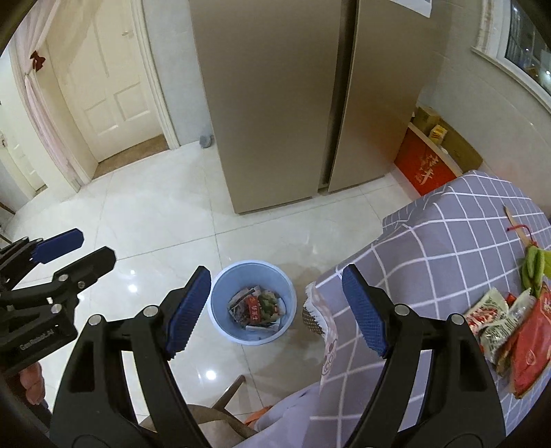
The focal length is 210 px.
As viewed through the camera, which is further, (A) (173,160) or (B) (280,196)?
(A) (173,160)

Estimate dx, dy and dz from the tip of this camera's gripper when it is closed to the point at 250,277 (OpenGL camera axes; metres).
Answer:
(-0.089, -0.175, -0.542)

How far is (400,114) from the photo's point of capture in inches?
30.05

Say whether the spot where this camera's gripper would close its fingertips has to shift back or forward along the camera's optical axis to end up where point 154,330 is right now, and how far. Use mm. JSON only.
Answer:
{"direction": "back", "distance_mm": 70}

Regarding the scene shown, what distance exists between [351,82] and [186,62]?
0.93 meters

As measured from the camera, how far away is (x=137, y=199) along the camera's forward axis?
3.510 ft

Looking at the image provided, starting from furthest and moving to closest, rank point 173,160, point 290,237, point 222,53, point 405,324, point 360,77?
point 173,160 > point 290,237 > point 360,77 > point 222,53 > point 405,324

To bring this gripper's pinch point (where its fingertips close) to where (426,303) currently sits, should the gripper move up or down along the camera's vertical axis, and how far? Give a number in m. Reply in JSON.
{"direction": "down", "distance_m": 0.025}

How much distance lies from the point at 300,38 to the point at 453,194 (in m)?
0.54

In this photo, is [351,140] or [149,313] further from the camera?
[351,140]

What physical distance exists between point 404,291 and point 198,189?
1.12 meters

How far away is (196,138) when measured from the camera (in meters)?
1.35

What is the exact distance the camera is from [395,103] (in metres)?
0.71

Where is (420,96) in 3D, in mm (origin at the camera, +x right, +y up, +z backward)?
(927, 747, -987)

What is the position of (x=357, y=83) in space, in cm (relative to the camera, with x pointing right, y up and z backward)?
(27.5, 43.8, -59.2)

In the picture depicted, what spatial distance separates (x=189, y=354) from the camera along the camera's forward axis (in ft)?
2.04

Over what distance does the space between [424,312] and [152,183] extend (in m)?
1.37

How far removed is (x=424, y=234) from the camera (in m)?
0.14

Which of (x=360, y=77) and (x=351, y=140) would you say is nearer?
(x=360, y=77)

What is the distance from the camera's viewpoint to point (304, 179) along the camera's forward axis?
914 millimetres

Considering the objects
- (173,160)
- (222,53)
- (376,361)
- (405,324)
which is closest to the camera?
(405,324)

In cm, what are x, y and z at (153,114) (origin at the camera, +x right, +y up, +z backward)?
(-93.4, 73.5, -128.3)

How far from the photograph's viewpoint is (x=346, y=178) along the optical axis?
1003 mm

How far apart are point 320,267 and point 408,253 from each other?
29.03 inches

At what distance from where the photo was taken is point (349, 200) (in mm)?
1042

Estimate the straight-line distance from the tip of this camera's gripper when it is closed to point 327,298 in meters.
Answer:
0.08

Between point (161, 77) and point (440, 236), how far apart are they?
1.39 m
